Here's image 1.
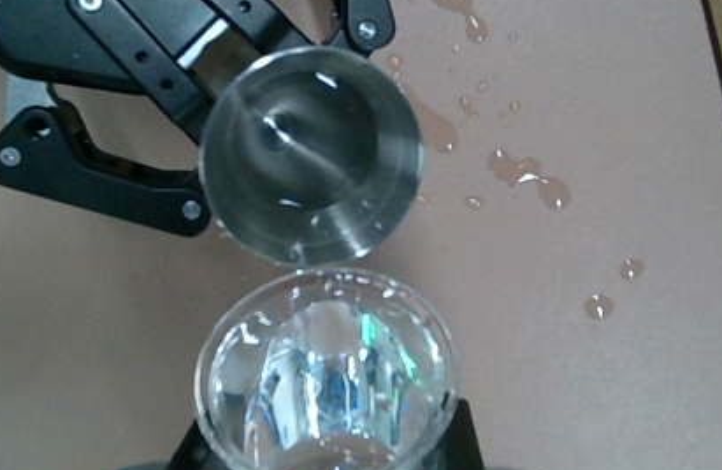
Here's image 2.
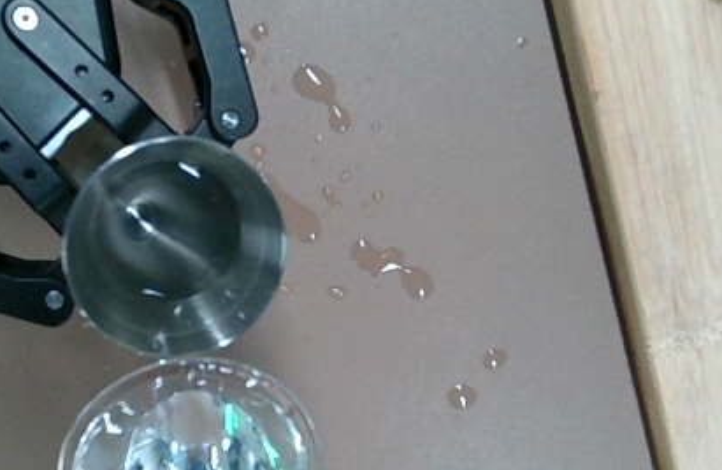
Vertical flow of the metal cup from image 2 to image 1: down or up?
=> up
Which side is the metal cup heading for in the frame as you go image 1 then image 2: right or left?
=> left
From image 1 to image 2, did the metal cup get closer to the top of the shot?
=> no
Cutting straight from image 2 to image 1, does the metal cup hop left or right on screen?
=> right
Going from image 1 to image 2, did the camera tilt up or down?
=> up
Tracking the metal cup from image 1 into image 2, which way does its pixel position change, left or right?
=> left
